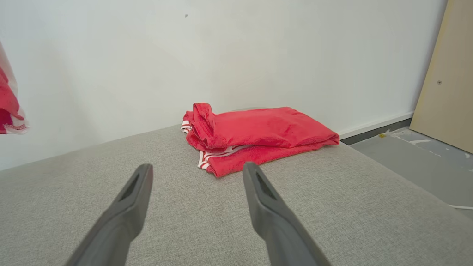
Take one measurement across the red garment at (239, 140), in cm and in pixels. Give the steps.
Physical size ≈ 20.4 cm
Opposite edges: (186, 138), (323, 145)
Size in pixels = √((323 - 186)² + (145 - 138)²) = 137 px
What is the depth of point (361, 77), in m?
0.764
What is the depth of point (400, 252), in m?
0.183
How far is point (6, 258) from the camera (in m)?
0.216
